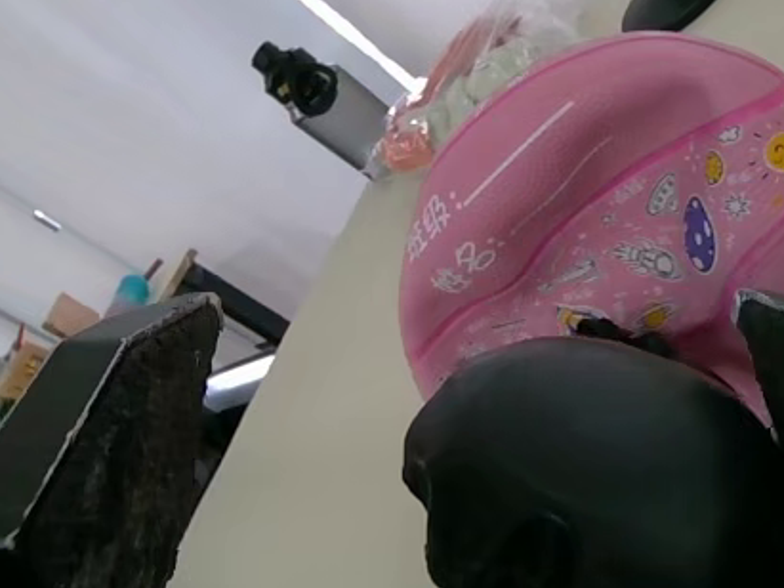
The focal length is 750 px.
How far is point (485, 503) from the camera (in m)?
0.07
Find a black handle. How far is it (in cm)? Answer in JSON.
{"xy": [607, 497], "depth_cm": 6.7}
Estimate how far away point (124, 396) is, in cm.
7.0
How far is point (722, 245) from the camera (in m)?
0.22
